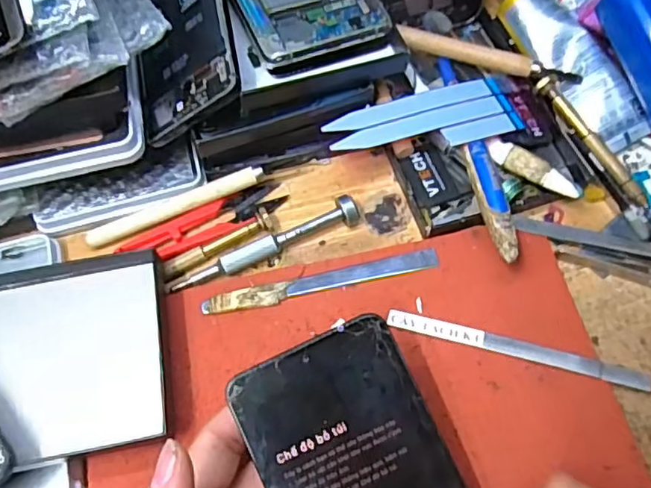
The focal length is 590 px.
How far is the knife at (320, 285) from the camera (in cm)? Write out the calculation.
Opposite edges: (200, 309), (437, 257)
Actual span across the line of sight: about 13.0 cm
Span in pixels = sqrt((437 - 200)^2 + (309 - 257)^2) = 243 px
Depth = focal length * actual span / span in pixels = 590 * 13.0 / 243 = 31.6 cm
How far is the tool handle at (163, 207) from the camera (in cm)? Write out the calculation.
Opposite edges: (86, 243), (263, 170)
Actual span across the line of sight: about 10.9 cm
Span in pixels = sqrt((263 - 86)^2 + (243 - 170)^2) = 191 px
Depth = focal length * actual span / span in pixels = 590 * 10.9 / 191 = 33.7 cm
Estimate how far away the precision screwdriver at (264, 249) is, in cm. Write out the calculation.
Opposite edges: (167, 286), (359, 207)
Actual span across the line of sight: about 11.5 cm
Span in pixels = sqrt((359 - 167)^2 + (286 - 207)^2) = 208 px
Depth = focal length * actual span / span in pixels = 590 * 11.5 / 208 = 32.6 cm
